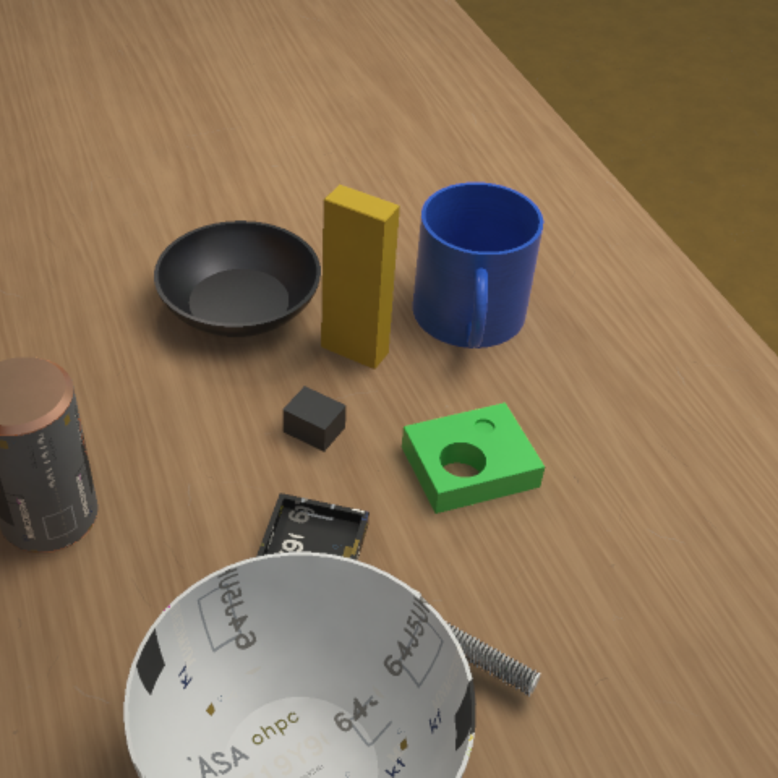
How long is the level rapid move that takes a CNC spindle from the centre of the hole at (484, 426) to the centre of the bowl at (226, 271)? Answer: 9 inches
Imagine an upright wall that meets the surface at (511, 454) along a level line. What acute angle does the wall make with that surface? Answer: 90°
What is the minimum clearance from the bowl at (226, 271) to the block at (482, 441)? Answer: 5 inches
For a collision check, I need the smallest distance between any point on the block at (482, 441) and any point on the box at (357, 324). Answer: 3 inches
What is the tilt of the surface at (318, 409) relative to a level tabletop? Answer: 0°
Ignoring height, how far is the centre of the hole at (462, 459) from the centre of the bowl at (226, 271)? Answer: 10 inches
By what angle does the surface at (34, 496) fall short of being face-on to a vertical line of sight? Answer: 90°
